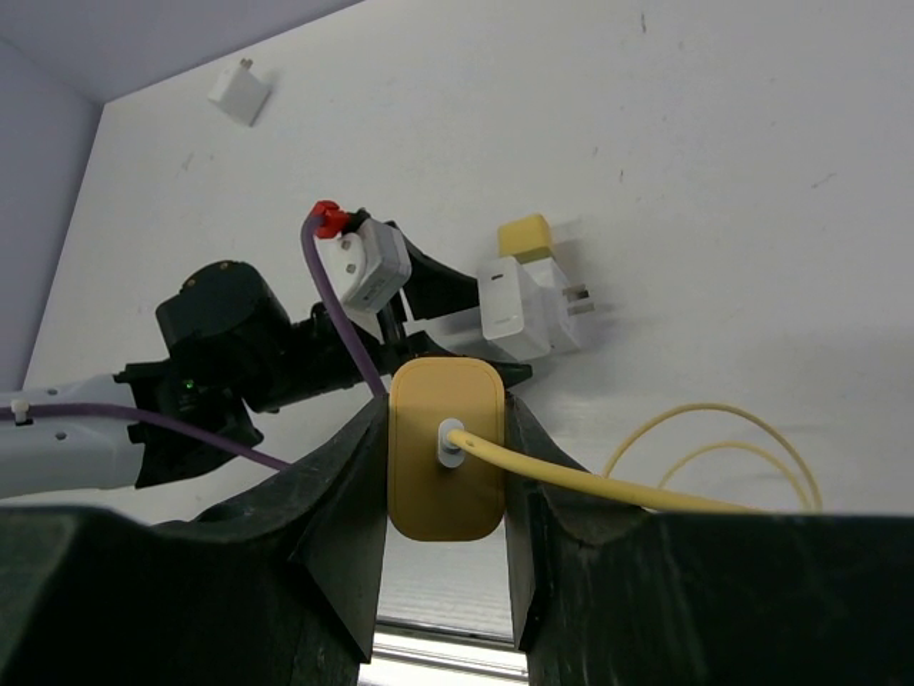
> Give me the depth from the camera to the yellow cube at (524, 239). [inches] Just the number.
17.5
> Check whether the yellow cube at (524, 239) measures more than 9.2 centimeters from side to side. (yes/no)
no
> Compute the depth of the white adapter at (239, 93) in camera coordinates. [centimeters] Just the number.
69.8
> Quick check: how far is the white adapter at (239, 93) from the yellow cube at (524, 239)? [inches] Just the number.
18.8
